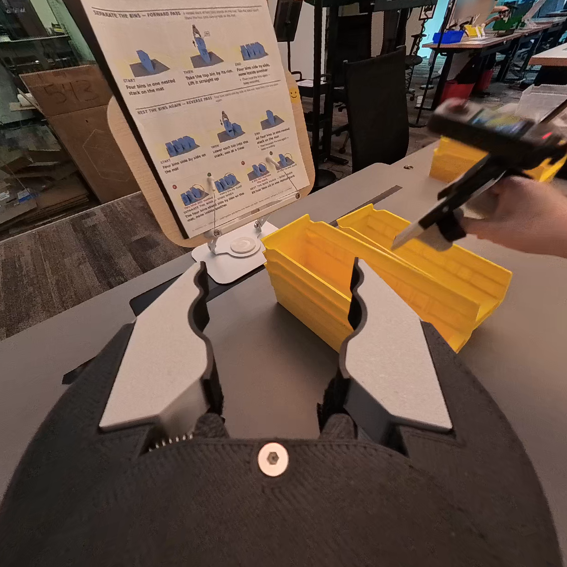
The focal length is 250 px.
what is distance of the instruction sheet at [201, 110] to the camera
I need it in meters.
0.395 metres.
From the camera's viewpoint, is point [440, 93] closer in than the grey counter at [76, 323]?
No.
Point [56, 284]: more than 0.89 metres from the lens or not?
Yes.
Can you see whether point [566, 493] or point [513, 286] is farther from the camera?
Point [513, 286].
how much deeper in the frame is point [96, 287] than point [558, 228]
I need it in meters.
1.332 metres.
